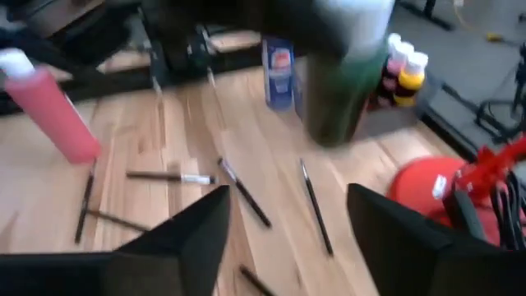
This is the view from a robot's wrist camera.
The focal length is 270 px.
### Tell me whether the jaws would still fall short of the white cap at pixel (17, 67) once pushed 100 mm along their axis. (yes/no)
Yes.

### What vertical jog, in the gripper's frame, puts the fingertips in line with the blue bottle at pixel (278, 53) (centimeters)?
4.8 cm up.

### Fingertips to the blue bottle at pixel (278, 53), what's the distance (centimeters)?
33.2 cm.

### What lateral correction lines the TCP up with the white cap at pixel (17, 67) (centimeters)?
30.5 cm left.

